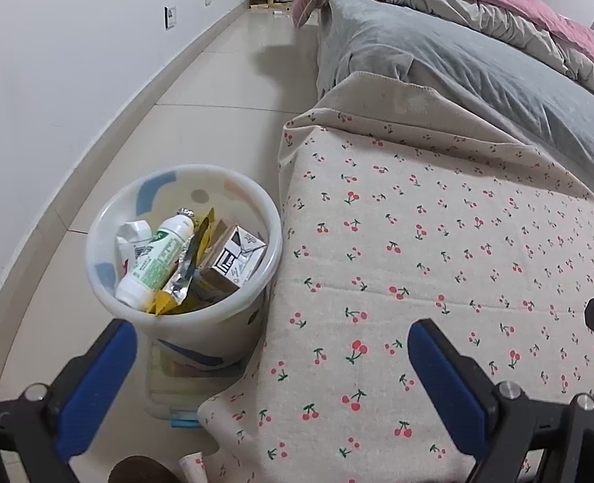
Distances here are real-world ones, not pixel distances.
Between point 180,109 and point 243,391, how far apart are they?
0.97 metres

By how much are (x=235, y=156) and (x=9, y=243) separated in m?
0.60

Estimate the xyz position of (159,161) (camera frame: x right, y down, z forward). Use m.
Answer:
(-0.366, -0.214, 0.793)

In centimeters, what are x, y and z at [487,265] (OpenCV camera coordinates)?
(19.2, 2.5, 28.6)

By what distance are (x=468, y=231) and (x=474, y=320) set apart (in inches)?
4.17

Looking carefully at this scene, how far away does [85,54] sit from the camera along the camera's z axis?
55.3 centimetres

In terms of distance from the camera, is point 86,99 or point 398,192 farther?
point 86,99

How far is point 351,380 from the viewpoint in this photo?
0.21 m

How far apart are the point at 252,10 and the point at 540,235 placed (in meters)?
2.57

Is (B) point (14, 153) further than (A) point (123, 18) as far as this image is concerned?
No

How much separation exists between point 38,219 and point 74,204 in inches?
5.08

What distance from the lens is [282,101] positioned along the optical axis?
105.8 cm

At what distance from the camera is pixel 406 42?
0.33 metres

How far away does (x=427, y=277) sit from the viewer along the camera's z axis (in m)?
0.27

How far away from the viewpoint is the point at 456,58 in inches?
13.47

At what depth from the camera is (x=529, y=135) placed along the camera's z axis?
1.226 ft

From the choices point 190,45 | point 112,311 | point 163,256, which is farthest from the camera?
point 190,45

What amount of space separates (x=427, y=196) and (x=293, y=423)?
0.872 ft

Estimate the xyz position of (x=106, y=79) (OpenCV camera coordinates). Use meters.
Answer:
(-0.496, -0.429, 0.670)

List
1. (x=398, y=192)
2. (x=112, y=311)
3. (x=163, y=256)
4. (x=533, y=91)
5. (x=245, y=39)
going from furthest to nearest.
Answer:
(x=245, y=39) → (x=533, y=91) → (x=398, y=192) → (x=163, y=256) → (x=112, y=311)

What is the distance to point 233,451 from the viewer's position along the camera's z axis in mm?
202

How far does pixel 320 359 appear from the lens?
0.696 ft
